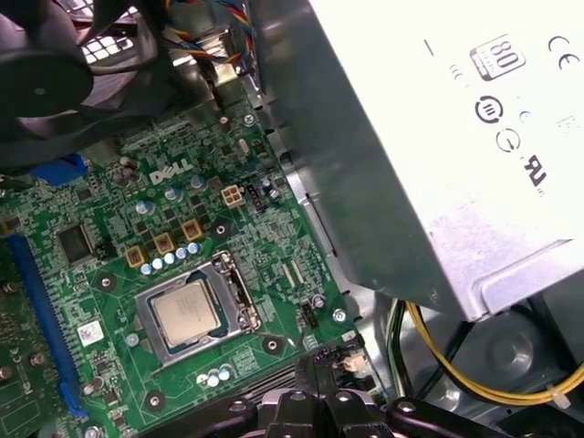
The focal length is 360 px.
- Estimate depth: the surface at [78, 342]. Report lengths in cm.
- 21.1 cm
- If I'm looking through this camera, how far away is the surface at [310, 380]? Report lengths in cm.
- 12.4 cm
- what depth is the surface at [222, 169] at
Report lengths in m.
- 0.224 m
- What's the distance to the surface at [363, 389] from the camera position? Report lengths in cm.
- 19.4 cm
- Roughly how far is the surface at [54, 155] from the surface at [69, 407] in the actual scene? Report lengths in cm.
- 13.3 cm
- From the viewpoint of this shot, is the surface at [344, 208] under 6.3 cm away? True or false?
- False
